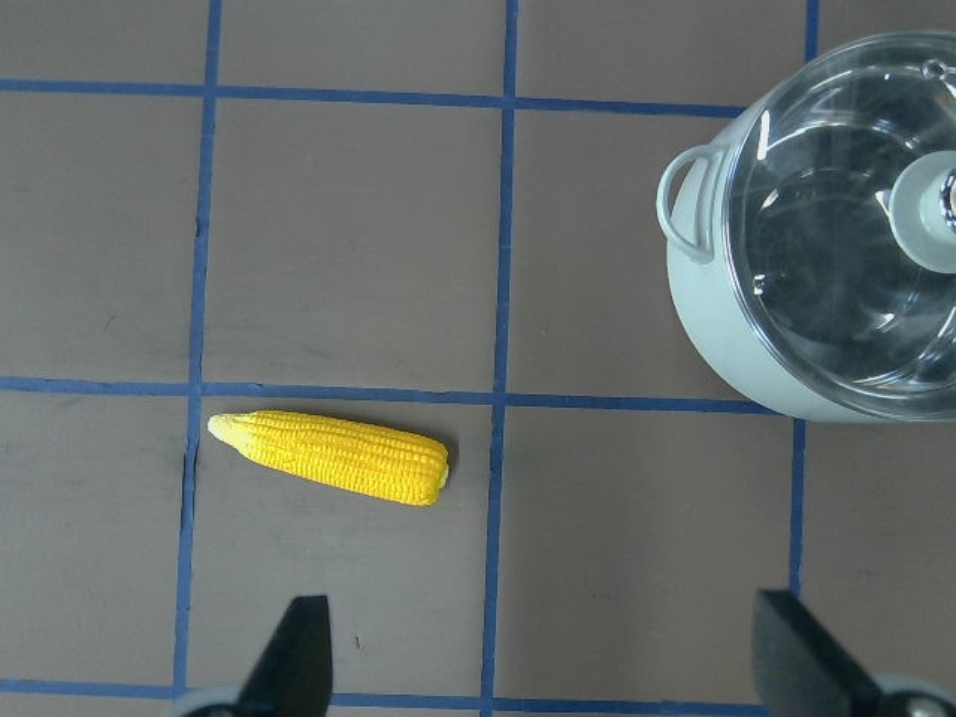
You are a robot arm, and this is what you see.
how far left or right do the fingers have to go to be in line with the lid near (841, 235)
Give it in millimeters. right 249mm
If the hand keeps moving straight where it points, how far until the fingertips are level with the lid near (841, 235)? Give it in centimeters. ~35.4cm
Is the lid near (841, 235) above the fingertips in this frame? yes
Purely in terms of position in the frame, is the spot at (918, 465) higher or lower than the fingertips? higher
